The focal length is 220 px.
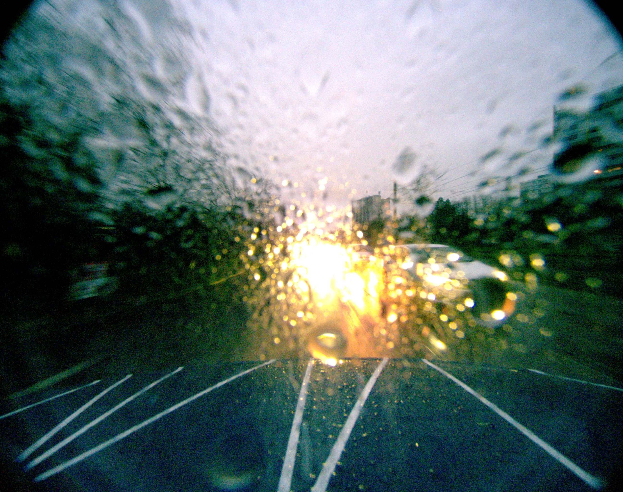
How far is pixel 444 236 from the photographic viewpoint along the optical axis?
6272 centimetres

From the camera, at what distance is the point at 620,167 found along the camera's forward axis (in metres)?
56.1

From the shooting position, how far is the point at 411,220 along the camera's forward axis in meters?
47.3

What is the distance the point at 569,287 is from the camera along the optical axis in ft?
22.1

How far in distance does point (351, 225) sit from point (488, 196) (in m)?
37.5

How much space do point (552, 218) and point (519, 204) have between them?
538 inches

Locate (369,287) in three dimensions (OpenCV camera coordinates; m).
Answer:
(2.24, 1.53, 8.60)

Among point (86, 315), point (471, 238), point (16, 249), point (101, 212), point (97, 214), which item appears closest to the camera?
point (86, 315)

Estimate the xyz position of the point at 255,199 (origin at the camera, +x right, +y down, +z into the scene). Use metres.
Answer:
(-7.56, -6.47, 28.82)

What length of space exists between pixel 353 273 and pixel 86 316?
13211 millimetres

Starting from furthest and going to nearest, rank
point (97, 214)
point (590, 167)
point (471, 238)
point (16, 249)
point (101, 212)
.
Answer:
point (590, 167) > point (471, 238) > point (101, 212) > point (97, 214) > point (16, 249)

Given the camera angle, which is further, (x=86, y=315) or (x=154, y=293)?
(x=154, y=293)

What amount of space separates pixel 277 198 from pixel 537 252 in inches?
1521

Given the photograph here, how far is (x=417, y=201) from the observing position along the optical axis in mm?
17712

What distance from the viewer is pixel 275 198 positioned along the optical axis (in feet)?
97.4

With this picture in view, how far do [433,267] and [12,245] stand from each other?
11983 millimetres

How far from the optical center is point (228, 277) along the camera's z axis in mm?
11673

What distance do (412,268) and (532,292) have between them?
4.40 m

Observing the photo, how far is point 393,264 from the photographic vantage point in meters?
6.76

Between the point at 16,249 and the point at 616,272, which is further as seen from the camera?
the point at 616,272

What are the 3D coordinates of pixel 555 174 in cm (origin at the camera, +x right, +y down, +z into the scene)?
(2081, -635, 1877)

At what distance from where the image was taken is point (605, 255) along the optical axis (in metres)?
25.1

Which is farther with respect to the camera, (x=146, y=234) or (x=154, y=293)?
(x=146, y=234)
